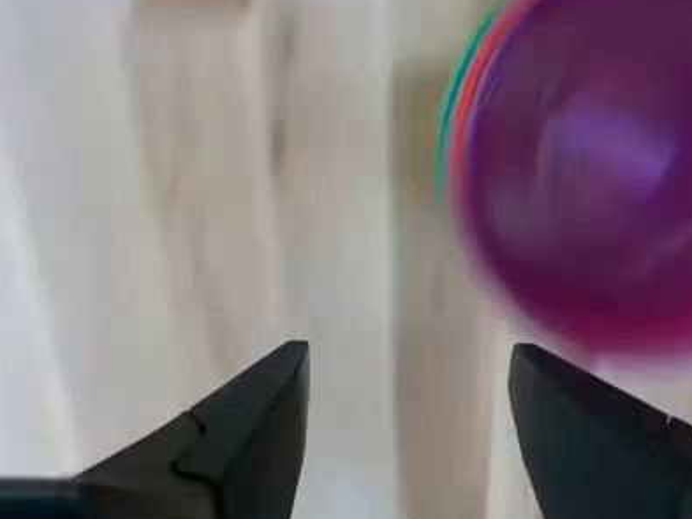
> In the actual world, the point at (x=34, y=11) is how far from the point at (x=560, y=116)?
Approximately 18.2 centimetres.
> How far does the point at (x=282, y=296) sit from the point at (x=139, y=363)?
Approximately 6.4 centimetres.
> Which has more distance from the camera: the point at (x=560, y=116) or the point at (x=367, y=474)?
The point at (x=367, y=474).
> Out of the point at (x=23, y=34) and the point at (x=139, y=363), which is closer in?
The point at (x=23, y=34).
> How far are the point at (x=367, y=474) and the point at (x=212, y=178) from each other?
Approximately 14.7 centimetres.
